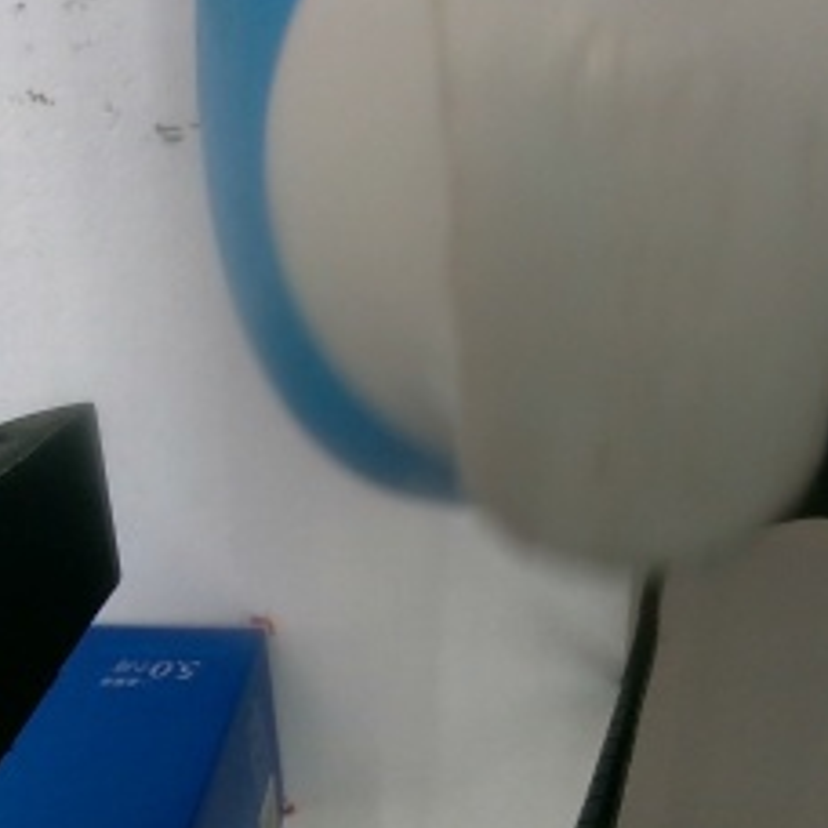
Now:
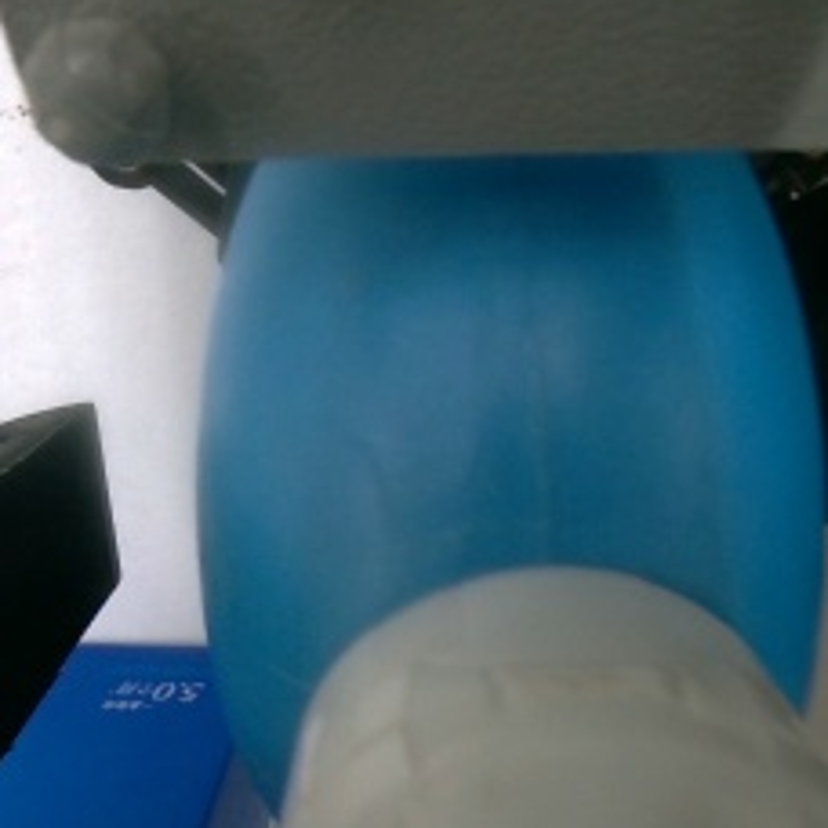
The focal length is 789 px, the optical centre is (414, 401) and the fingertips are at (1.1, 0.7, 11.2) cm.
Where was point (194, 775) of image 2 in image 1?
[191, 747]
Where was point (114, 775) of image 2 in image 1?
[112, 747]
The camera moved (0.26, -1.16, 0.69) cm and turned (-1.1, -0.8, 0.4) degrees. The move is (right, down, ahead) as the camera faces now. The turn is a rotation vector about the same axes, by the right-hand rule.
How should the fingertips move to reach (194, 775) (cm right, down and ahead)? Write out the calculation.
In image 1: (191, 747)
Lens distortion: small
Corrected for the turn = (191, 747) rotated by (1.1, 0.8, -0.4) degrees = (207, 729)
Disparity in y = 729 - 775 = -46 px
Pixels from centre = 729 - 401 = 328 px
Depth = (focal length * move down - pixels from centre * move ahead) / disparity = (789 * (-1.16) - 328 * 0.69) / (-46) = (-915.24 - 226.32) / (-46) = -1141.56 / (-46) = 24.8 cm
Right of the camera = (x - centre x) * depth / focal length = (194 - 414) * 24.8 / 789 = -6.9 cm
Down from the camera = (y - centre y) * depth / focal length = (775 - 401) * 24.8 / 789 = 11.8 cm
From the fingertips = (right, down, depth) - fingertips = (-6.9, 11.8, 24.8) - (1.1, 0.7, 11.2) = (-8.0, 11.1, 13.6) cm
Between the fingers? no
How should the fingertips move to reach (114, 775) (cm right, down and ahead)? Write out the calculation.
In image 1: (112, 747)
Lens distortion: small
Corrected for the turn = (112, 747) rotated by (1.1, 0.8, -0.4) degrees = (129, 729)
Disparity in y = 729 - 775 = -46 px
Pixels from centre = 729 - 401 = 328 px
Depth = (focal length * move down - pixels from centre * move ahead) / disparity = (789 * (-1.16) - 328 * 0.69) / (-46) = (-915.24 - 226.32) / (-46) = -1141.56 / (-46) = 24.8 cm
Right of the camera ≈ -9.5 cm
Down from the camera ≈ 11.9 cm
From the fingertips = (right, down, depth) - fingertips = (-9.5, 11.9, 24.8) - (1.1, 0.7, 11.2) = (-10.6, 11.2, 13.6) cm
Between the fingers? no
